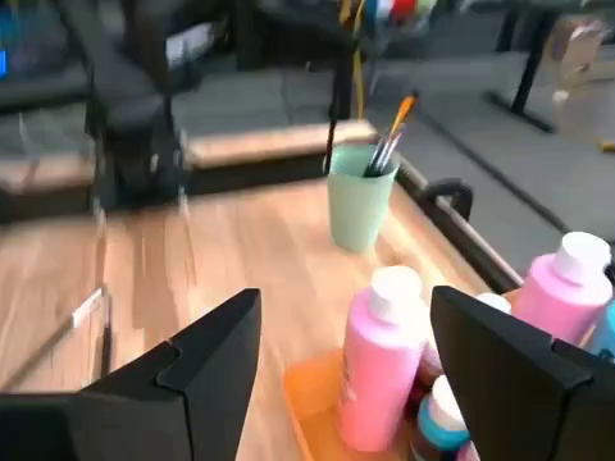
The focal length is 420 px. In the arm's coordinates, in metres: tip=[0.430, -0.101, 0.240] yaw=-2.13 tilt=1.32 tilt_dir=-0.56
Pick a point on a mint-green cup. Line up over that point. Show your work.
Mint-green cup: at (360, 194)
Spot straight below the gripper: below the picture
Offset right in the picture: about 0.037 m
Offset up in the picture: about 0.307 m
Picture right, in the arm's axes = (cos(yaw), sin(yaw)) = (cos(-2.13), sin(-2.13)) = (-0.531, -0.848)
Picture up, in the arm's axes = (-sin(yaw), cos(yaw)) = (0.848, -0.531)
Move = offset right * picture right + offset up * picture up = 0.037 * (-0.531, -0.848) + 0.307 * (0.848, -0.531) = (0.241, -0.194) m
Target = tip + move = (0.430, -0.101) + (0.241, -0.194) = (0.671, -0.295) m
Length of the move = sqrt(0.241^2 + (-0.194)^2) = 0.309 m
Lined up before the move (within 0.02 m)? 0.309 >= 0.02, so no
